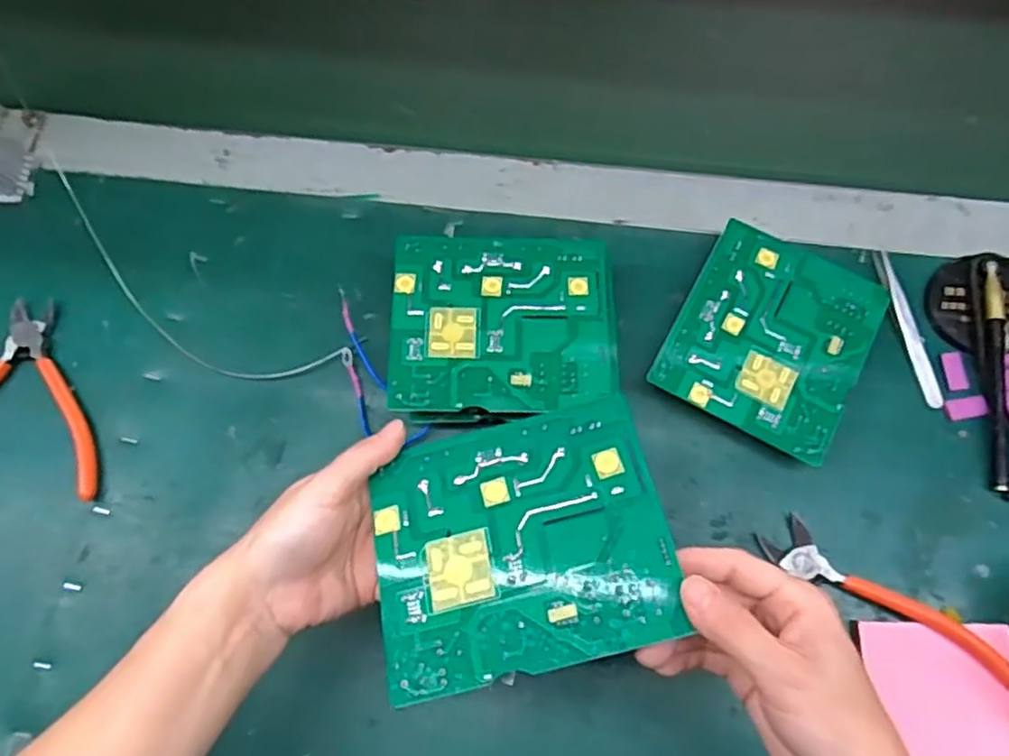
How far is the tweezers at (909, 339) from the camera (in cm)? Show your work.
Opposite edges: (879, 250), (938, 409)
Actual span across the view: about 11.2 cm
Span in the image = sqrt((938 - 879)^2 + (409 - 250)^2) = 170 px
Focal length: about 690 px
Distance = focal length * actual span / span in the image = 690 * 11.2 / 170 = 45.5 cm
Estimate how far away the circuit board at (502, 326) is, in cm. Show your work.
Opposite edges: (389, 329), (616, 328)
Actual span across the view: about 13.9 cm
Span in the image = sqrt((616 - 389)^2 + (329 - 328)^2) = 227 px
Distance = focal length * actual span / span in the image = 690 * 13.9 / 227 = 42.3 cm
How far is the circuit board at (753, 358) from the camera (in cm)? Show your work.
Opposite edges: (687, 296), (856, 380)
Actual span across the view: about 12.0 cm
Span in the image = sqrt((856 - 687)^2 + (380 - 296)^2) = 189 px
Distance = focal length * actual span / span in the image = 690 * 12.0 / 189 = 43.8 cm
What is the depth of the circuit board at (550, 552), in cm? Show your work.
Opposite edges: (378, 589), (667, 519)
Actual span across the view: about 13.5 cm
Span in the image = sqrt((667 - 378)^2 + (589 - 519)^2) = 297 px
Distance = focal length * actual span / span in the image = 690 * 13.5 / 297 = 31.4 cm
